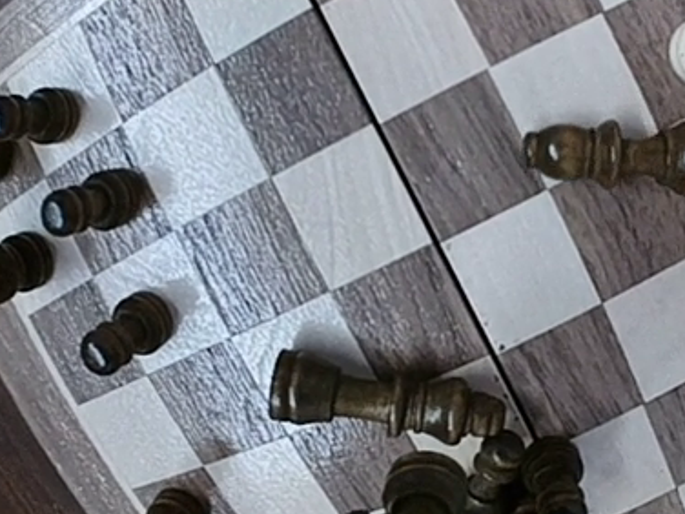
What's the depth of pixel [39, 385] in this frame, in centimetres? around 17.5 cm
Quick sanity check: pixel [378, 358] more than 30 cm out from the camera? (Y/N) N
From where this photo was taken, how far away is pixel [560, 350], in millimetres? around 142 mm
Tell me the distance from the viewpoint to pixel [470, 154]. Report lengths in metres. around 0.135 m
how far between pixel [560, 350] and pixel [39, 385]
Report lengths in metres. around 0.151 m
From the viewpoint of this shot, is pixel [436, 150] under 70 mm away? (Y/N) N
